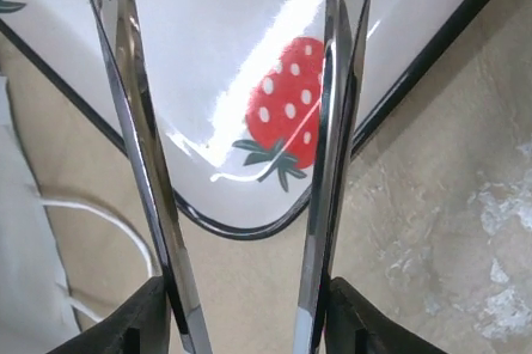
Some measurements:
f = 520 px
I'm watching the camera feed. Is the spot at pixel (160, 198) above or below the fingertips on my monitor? Above.
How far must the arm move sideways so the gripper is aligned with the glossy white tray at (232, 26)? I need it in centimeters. Left by 0.7 centimeters.
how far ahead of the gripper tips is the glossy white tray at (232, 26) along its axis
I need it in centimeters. 11.3 centimeters.
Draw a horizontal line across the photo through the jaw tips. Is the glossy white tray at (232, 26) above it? Yes.
